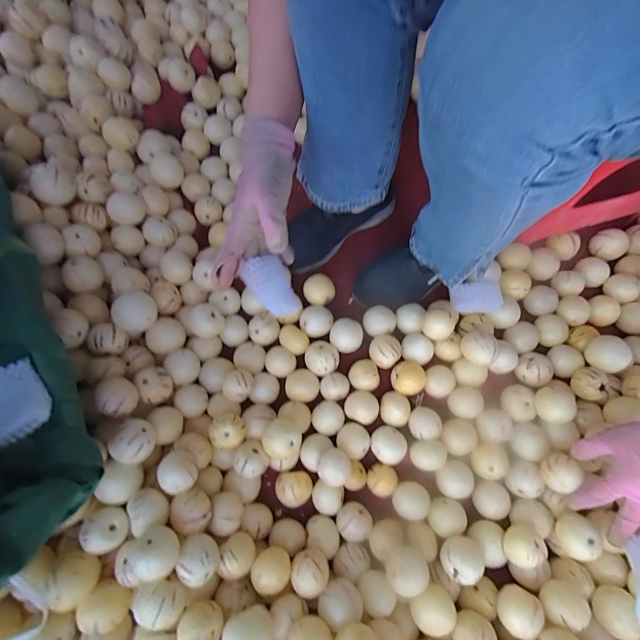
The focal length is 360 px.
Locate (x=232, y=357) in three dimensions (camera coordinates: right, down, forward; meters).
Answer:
(-0.137, 0.059, 0.557)

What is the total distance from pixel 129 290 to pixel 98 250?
9.8 cm

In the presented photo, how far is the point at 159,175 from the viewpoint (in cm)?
59.7

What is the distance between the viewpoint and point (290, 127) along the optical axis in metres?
0.38

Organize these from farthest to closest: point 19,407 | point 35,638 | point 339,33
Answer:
point 35,638, point 19,407, point 339,33

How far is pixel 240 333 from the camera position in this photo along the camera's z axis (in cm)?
55.9

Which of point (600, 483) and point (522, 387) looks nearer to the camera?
point (600, 483)

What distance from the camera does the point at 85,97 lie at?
59.1 cm

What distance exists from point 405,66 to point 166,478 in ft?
1.64

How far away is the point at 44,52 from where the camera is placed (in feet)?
2.07

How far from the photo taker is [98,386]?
0.43 m

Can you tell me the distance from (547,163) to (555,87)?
39 millimetres

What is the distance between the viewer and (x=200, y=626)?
1.269 ft

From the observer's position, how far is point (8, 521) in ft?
0.92

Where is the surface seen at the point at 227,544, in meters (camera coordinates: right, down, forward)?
(-0.113, 0.273, 0.432)

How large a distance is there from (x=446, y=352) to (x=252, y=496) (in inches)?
13.92

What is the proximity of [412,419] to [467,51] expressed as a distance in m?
0.44

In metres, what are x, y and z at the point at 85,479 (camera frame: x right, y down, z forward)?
(-0.226, 0.154, 0.344)

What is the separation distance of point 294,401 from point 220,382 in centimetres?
11.5

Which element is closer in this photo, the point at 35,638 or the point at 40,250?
the point at 35,638

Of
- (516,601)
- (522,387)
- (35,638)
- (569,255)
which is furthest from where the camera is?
(569,255)

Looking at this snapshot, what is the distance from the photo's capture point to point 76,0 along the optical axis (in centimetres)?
68.3

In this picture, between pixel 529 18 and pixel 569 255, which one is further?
pixel 569 255
